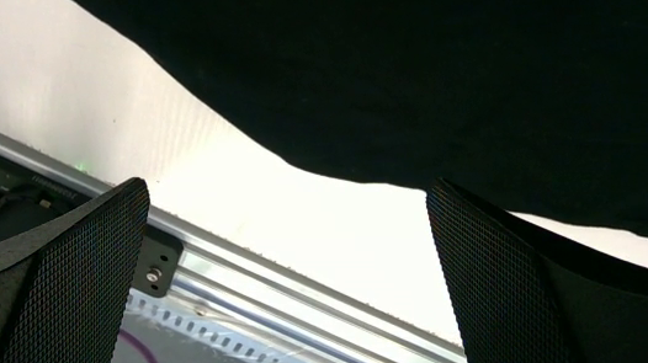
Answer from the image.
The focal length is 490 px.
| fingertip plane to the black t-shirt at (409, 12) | 9.4 centimeters |
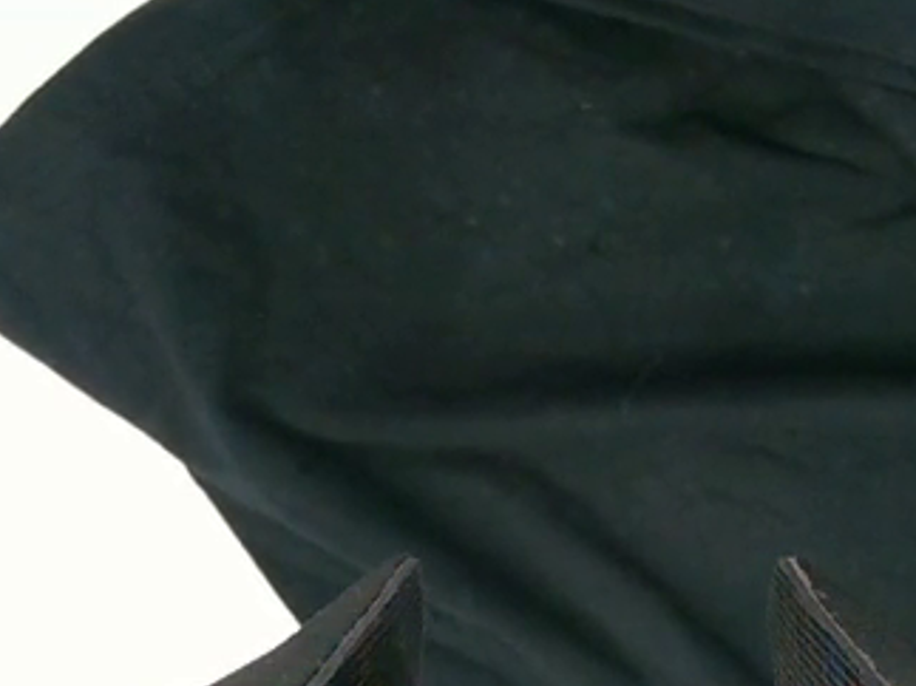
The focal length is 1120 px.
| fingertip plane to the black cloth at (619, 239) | 12.5 centimeters |
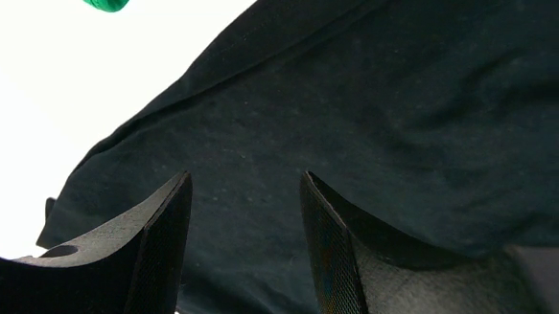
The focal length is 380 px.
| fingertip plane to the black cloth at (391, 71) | 5.6 centimeters |
